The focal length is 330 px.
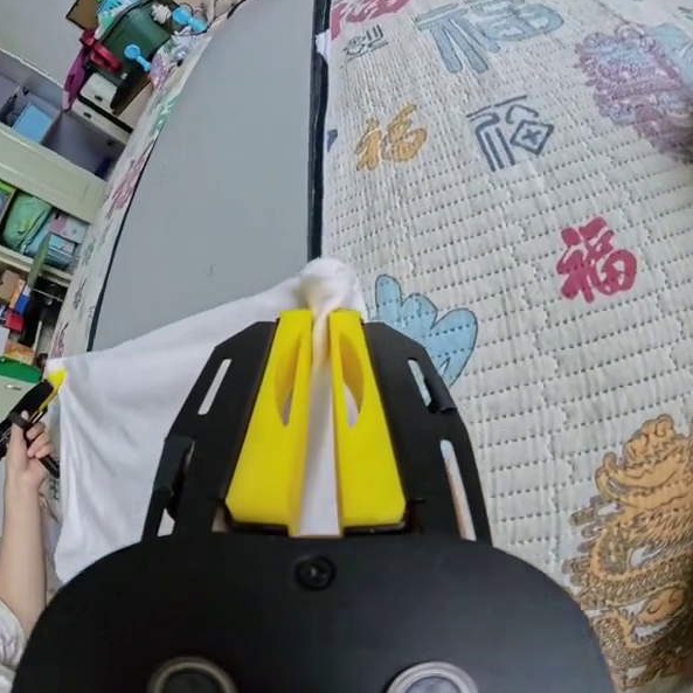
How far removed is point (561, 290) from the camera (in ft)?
0.80

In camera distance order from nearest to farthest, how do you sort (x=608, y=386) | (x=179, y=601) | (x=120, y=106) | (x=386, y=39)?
(x=179, y=601) < (x=608, y=386) < (x=386, y=39) < (x=120, y=106)

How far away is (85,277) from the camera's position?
0.92 metres

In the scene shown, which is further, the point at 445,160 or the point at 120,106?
the point at 120,106

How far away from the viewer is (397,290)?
317 millimetres

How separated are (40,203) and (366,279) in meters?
4.08

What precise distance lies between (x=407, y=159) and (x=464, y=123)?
82 millimetres

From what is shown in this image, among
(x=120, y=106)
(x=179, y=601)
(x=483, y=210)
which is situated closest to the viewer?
(x=179, y=601)

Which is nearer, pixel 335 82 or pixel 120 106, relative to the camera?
pixel 335 82

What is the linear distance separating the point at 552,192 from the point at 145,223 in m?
0.78

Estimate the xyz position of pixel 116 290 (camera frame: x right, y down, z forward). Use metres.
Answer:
(-0.534, -0.126, 0.643)

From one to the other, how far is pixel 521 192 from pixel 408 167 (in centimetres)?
13.0

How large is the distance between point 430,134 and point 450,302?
8.26 inches

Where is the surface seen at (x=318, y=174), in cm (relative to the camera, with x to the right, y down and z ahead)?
(-3.4, -22.2, 39.1)

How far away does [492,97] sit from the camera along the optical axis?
0.30m

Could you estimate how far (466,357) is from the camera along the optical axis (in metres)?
0.27

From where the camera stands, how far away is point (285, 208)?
38.8cm

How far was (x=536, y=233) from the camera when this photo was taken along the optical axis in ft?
0.86

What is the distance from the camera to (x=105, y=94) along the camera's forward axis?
1906mm

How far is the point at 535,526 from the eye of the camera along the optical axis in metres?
0.21

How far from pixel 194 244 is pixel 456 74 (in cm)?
46.0

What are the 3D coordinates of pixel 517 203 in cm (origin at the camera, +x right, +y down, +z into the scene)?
(16.4, -13.1, 27.3)

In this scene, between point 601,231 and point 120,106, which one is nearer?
point 601,231
